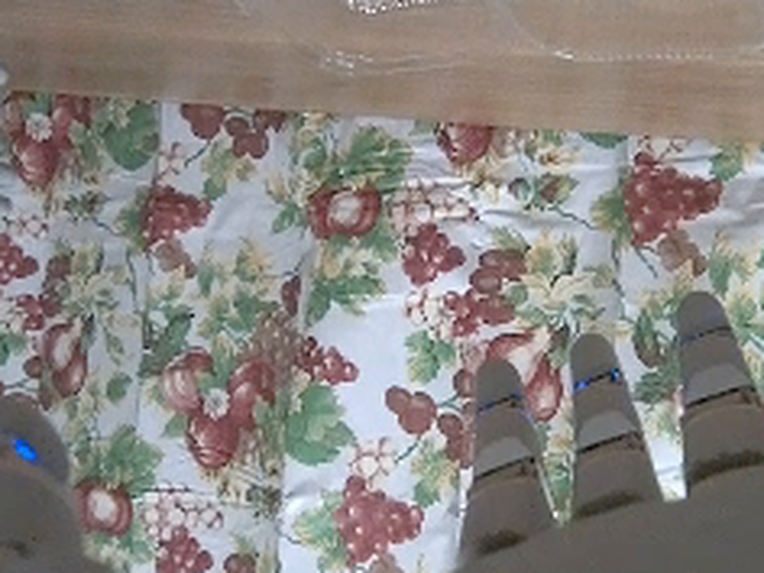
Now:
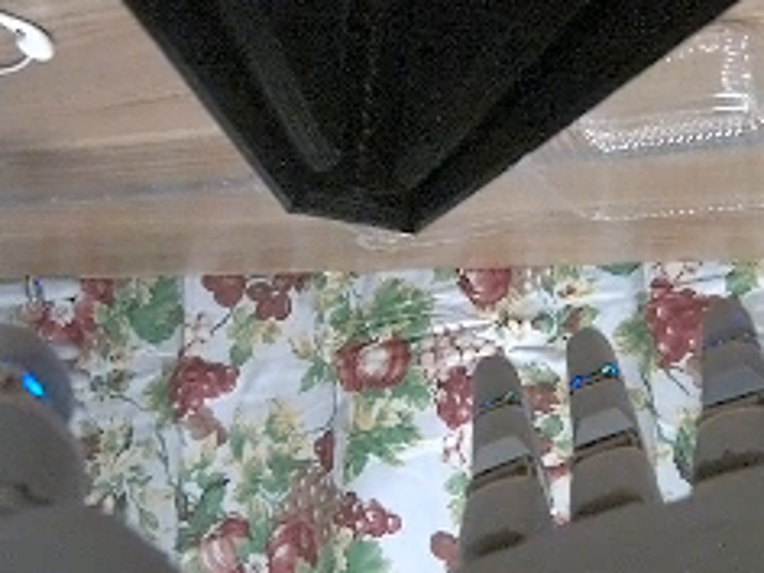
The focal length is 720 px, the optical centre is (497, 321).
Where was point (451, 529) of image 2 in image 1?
[406, 391]
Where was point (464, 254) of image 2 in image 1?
[445, 105]
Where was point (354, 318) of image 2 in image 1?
[329, 164]
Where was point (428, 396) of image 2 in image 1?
[395, 250]
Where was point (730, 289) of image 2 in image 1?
[714, 173]
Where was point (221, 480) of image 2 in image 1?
[187, 314]
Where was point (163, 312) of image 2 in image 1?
[139, 138]
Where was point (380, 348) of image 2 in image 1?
[352, 196]
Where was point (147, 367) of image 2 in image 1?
[120, 193]
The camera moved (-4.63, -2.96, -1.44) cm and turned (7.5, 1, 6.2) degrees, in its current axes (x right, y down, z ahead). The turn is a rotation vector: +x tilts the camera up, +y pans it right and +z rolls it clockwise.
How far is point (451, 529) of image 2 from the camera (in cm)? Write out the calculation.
Match in image 1: (406, 391)
Lens distortion: small, but non-square pixels can throw off triangulation
Depth: about 73.9 cm
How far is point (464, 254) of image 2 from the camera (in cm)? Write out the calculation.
Match in image 1: (445, 105)
Lens distortion: small, but non-square pixels can throw off triangulation
Depth: about 71.6 cm
